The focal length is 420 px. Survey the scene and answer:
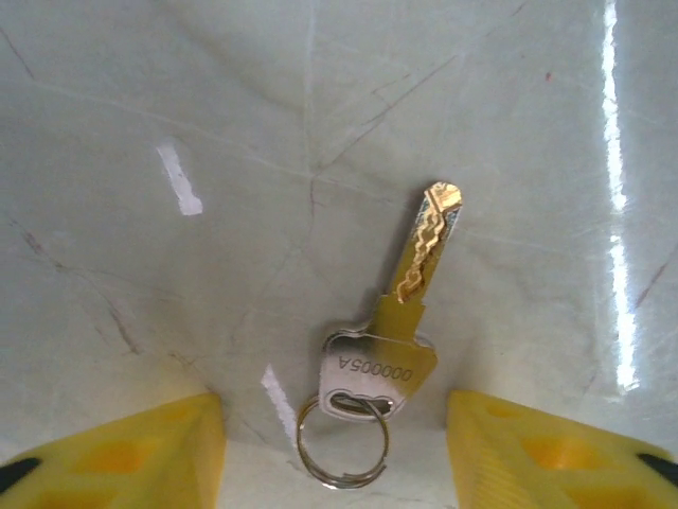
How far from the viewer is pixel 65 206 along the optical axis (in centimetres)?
7.5

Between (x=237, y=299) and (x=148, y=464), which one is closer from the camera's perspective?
(x=148, y=464)

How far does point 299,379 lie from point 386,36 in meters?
0.07

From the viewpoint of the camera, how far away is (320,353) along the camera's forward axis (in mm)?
87

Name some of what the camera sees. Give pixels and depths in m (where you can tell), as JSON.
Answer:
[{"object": "split ring", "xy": [341, 445]}, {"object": "brass key", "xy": [394, 345], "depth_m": 0.082}]

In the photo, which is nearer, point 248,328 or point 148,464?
point 148,464

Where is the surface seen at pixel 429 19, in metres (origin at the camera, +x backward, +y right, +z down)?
(-0.064, 0.015, -0.037)

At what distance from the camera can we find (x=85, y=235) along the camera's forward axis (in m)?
0.08

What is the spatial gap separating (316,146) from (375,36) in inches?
0.77

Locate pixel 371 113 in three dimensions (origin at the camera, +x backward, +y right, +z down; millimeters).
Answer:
(-70, 6, -24)

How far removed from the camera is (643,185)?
0.07 meters

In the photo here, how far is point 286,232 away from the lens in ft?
0.25

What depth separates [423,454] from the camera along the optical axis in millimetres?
99

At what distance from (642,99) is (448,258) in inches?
1.63

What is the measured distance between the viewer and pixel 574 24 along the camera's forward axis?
2.56 inches

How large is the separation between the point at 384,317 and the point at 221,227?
0.115 ft

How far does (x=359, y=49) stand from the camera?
0.07 metres

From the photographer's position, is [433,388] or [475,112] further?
[433,388]
